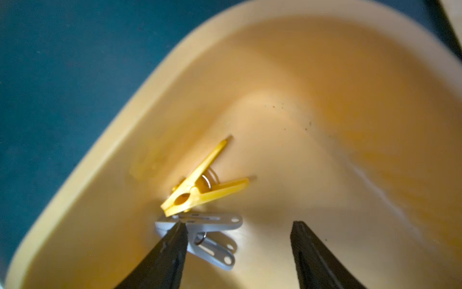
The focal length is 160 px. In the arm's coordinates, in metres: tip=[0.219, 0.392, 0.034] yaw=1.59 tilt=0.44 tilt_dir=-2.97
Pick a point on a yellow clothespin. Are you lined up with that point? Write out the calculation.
Yellow clothespin: at (200, 190)
Where the gripper would land: (240, 221)
Offset right in the picture ≈ -0.027 m
Offset up in the picture ≈ 0.022 m
Picture right, in the arm's axes = (cos(yaw), sin(yaw)) = (cos(1.59), sin(1.59)) = (-0.019, 1.000)
Picture up, in the arm's axes = (-sin(yaw), cos(yaw)) = (-1.000, -0.019)
Move = offset right · picture right + offset up · picture up = -0.027 · (-0.019, 1.000) + 0.022 · (-1.000, -0.019) = (-0.021, -0.027) m
New position = tip + move = (0.219, 0.392) + (-0.021, -0.027) = (0.198, 0.365) m
Distance to move = √((-0.021)² + (-0.027)²) = 0.034 m
Lined up (within 0.02 m)? 0.034 ≥ 0.02, so no
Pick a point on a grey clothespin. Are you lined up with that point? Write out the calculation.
Grey clothespin: at (214, 220)
Where the gripper would land: (240, 221)
Offset right in the picture ≈ -0.017 m
Offset up in the picture ≈ 0.001 m
Picture right, in the arm's axes = (cos(yaw), sin(yaw)) = (cos(1.59), sin(1.59)) = (-0.019, 1.000)
Picture up, in the arm's axes = (-sin(yaw), cos(yaw)) = (-1.000, -0.019)
Move = offset right · picture right + offset up · picture up = -0.017 · (-0.019, 1.000) + 0.001 · (-1.000, -0.019) = (-0.001, -0.017) m
New position = tip + move = (0.219, 0.392) + (-0.001, -0.017) = (0.218, 0.375) m
Distance to move = √((-0.001)² + (-0.017)²) = 0.017 m
Lined up (within 0.02 m)? 0.017 < 0.02, so yes
